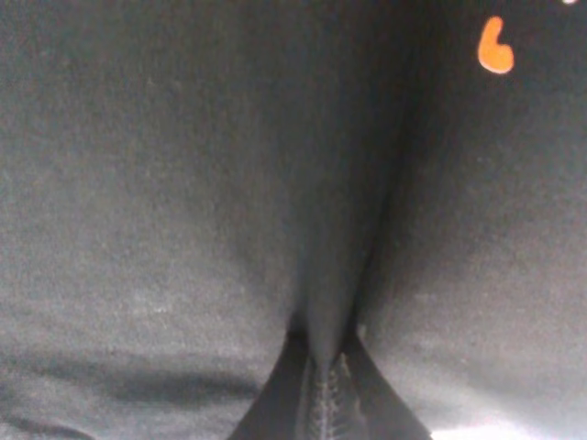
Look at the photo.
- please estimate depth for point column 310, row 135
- approximately 9.4cm
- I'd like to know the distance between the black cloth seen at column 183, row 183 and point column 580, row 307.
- approximately 8.4cm
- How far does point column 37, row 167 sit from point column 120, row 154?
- approximately 1.7cm
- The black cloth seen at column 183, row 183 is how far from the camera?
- approximately 10.4cm
